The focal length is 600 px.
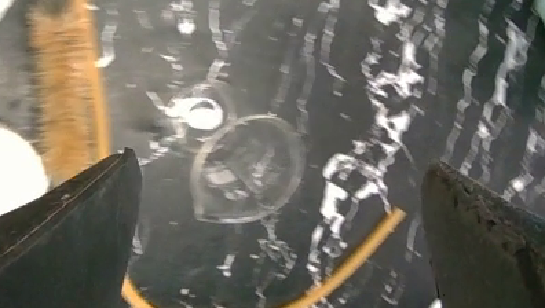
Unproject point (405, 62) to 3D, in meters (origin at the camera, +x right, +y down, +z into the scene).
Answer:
(0.091, -0.062, 0.400)

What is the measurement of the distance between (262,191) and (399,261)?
154 millimetres

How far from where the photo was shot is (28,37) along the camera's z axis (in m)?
0.286

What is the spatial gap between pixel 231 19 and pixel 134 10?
5.6cm

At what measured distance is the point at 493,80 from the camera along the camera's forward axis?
0.447 metres

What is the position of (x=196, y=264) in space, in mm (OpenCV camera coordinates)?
(-48, 70, 389)

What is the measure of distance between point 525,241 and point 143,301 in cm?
31.9

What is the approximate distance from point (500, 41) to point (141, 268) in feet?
0.982

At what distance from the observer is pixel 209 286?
15.77 inches

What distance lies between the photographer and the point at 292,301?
0.442 metres

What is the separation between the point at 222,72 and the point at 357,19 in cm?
9.4

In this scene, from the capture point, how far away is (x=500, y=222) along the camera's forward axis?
0.100 meters

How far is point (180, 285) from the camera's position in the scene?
1.280 feet

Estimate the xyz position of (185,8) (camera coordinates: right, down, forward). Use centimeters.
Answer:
(-4.7, -7.8, 31.6)

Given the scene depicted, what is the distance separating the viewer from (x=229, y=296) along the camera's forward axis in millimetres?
412

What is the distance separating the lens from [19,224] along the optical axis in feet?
0.325

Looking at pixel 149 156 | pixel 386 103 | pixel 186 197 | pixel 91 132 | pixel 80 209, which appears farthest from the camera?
pixel 386 103

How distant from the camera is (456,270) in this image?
121 mm

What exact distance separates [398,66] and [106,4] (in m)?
0.199

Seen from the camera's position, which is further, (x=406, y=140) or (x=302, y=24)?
(x=406, y=140)

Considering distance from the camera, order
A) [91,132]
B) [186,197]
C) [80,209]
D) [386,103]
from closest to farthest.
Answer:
[80,209]
[91,132]
[186,197]
[386,103]

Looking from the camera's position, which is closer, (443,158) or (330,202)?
(330,202)
